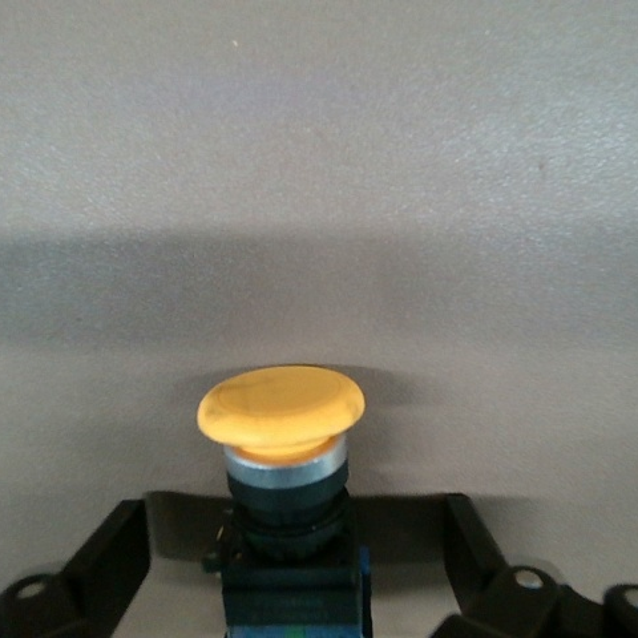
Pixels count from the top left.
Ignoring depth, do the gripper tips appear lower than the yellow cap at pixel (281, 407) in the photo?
yes
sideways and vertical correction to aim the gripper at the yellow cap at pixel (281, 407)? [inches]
left 0.0, then up 1.8
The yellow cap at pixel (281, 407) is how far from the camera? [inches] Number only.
4.7
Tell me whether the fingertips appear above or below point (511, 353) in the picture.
below
